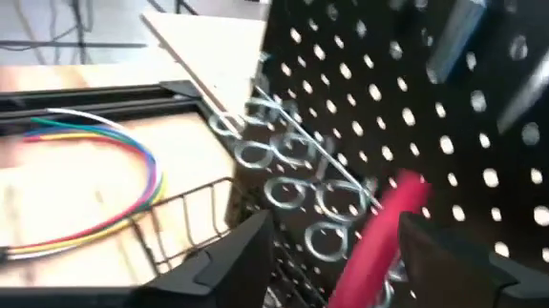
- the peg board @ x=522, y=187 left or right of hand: Right.
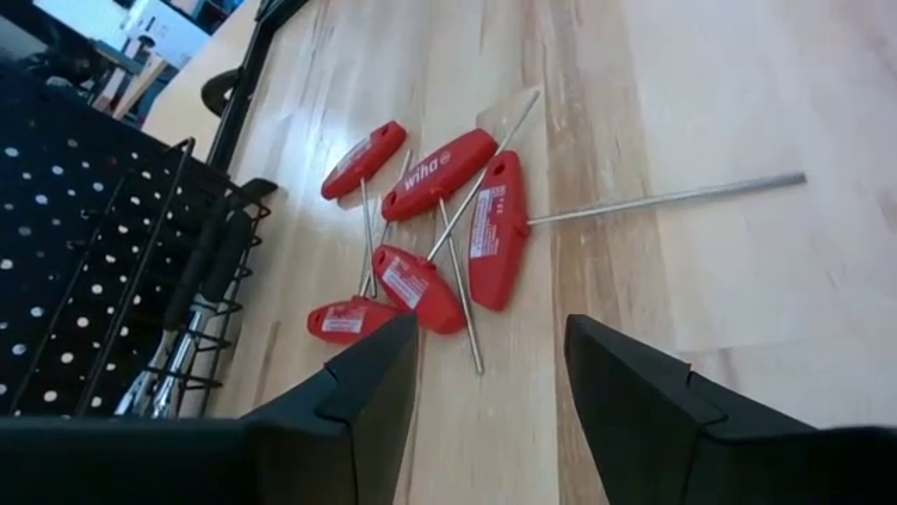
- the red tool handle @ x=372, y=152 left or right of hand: Left.
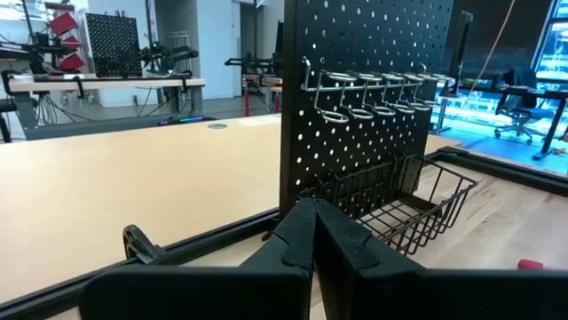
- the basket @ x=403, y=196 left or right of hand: Right.
